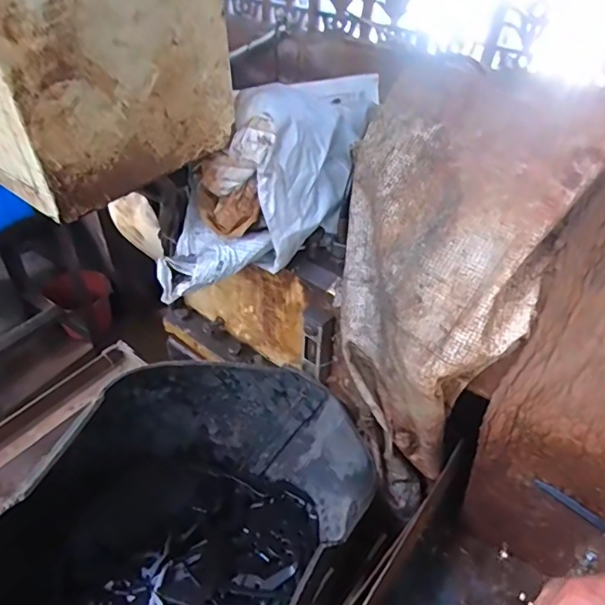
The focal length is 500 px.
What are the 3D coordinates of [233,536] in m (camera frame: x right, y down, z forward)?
(-0.086, 0.292, 0.627)

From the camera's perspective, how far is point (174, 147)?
1.487 ft

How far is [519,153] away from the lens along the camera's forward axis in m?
0.39

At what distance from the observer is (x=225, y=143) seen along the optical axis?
0.50 meters

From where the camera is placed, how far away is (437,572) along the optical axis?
0.55 metres

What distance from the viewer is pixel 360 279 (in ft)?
1.63

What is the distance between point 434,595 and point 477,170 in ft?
1.44

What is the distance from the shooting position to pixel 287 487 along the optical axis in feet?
2.21

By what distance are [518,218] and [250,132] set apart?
246 mm

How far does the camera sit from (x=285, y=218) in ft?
1.68

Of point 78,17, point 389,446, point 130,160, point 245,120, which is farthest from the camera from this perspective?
point 389,446

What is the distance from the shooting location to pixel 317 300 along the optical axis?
23.25 inches

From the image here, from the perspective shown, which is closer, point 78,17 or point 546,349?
point 78,17

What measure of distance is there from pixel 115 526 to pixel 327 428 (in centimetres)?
30.2

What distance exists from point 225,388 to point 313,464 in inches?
6.20

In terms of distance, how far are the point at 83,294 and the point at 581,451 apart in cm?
163.2

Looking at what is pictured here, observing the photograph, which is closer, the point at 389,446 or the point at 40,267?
the point at 389,446

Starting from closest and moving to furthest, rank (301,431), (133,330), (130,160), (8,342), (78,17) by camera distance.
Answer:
(78,17)
(130,160)
(301,431)
(8,342)
(133,330)

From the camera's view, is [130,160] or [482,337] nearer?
[482,337]

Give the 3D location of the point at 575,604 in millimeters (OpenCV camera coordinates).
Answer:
(137, 152, 252)

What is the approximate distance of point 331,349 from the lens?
1.973ft

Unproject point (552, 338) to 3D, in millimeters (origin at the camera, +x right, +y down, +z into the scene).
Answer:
(189, 27, 381)

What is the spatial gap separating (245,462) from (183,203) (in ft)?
1.17
